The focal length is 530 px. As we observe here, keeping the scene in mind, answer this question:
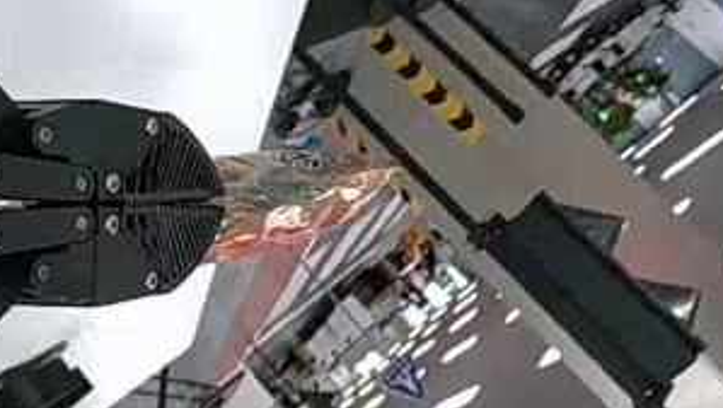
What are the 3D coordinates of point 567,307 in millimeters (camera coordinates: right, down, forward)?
(691, 350, 1736)

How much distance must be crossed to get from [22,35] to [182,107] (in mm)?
240

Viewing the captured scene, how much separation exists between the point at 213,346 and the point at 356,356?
18.460 ft

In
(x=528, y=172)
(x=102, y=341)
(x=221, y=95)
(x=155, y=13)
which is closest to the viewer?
(x=155, y=13)

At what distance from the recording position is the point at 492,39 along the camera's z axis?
271.4 cm

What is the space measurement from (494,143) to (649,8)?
11755 mm

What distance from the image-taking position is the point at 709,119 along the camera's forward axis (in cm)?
928.1

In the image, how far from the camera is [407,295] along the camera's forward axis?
12712mm

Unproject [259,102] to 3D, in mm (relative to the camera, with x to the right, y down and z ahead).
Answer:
(-152, -153, 795)

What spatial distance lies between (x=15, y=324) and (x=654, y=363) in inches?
68.06

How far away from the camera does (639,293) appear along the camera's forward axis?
1644 mm

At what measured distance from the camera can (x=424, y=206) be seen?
297.3 centimetres

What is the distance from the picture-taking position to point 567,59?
9111 mm

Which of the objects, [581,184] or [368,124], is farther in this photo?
[581,184]

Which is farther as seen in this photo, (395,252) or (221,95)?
(395,252)

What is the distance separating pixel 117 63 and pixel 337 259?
725.4 centimetres

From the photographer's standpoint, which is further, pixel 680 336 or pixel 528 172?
pixel 528 172

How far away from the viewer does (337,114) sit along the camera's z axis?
122.13 inches

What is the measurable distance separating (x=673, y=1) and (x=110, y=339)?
585.87 inches

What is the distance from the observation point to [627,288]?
5.433 ft

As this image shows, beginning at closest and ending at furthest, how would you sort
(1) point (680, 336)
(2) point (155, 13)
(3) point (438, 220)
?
(2) point (155, 13)
(1) point (680, 336)
(3) point (438, 220)

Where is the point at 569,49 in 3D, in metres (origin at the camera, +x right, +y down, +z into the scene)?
(3.641, -2.713, 9.017)

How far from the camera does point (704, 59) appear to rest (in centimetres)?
1340.3
